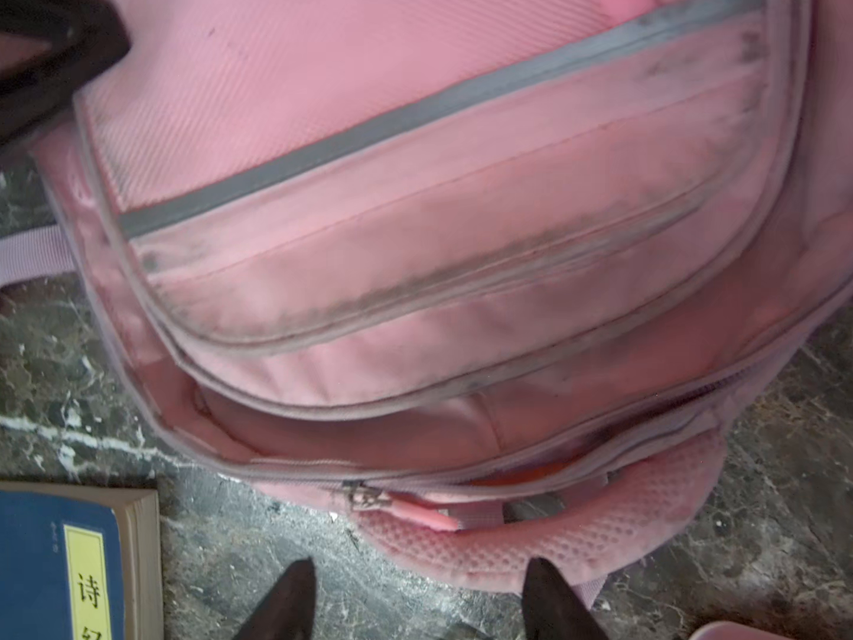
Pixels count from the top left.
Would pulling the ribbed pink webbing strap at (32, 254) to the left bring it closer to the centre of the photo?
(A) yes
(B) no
B
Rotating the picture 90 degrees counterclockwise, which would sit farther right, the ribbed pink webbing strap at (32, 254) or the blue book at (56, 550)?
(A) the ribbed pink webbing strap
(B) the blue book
B
